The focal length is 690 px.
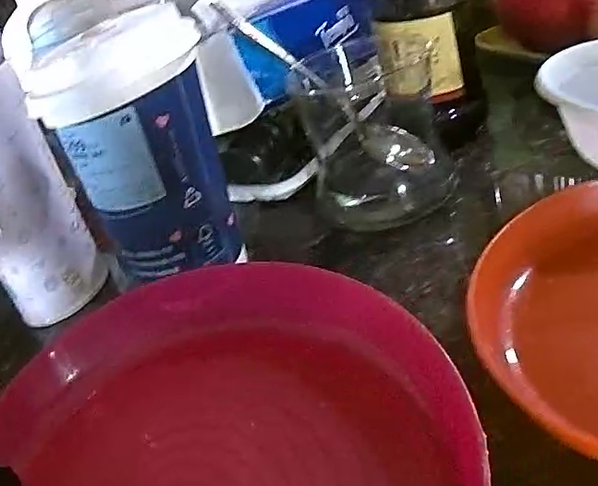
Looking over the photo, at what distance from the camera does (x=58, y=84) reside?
31.0cm

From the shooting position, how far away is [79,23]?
1.630 ft

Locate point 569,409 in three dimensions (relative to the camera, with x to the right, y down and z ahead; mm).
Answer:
(100, 61, 238)

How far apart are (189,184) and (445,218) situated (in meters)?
0.14

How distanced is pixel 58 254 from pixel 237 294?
8.79 inches

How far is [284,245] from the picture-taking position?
0.41m

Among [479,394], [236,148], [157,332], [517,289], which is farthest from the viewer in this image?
[236,148]

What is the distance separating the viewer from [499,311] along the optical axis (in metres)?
0.29

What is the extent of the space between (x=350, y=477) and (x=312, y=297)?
6.0 centimetres

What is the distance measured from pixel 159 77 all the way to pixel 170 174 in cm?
4.9

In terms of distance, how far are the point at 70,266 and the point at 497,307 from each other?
26.2cm

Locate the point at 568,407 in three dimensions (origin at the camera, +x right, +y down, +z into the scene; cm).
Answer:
(10.0, 6.1, 23.9)

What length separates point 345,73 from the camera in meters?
0.41

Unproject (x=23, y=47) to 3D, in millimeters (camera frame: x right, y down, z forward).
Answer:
(-245, -175, 554)

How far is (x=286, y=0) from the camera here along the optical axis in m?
0.46

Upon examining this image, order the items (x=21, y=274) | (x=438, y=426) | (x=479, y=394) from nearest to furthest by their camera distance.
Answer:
(x=438, y=426), (x=479, y=394), (x=21, y=274)

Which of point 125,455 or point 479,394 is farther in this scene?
point 479,394

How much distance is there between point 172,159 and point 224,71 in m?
0.11

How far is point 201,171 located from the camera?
35.4 centimetres

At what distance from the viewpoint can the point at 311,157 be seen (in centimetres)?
44.0

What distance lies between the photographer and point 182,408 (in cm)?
21.5

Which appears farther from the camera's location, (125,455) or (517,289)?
(517,289)

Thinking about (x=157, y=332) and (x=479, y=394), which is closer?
(x=157, y=332)
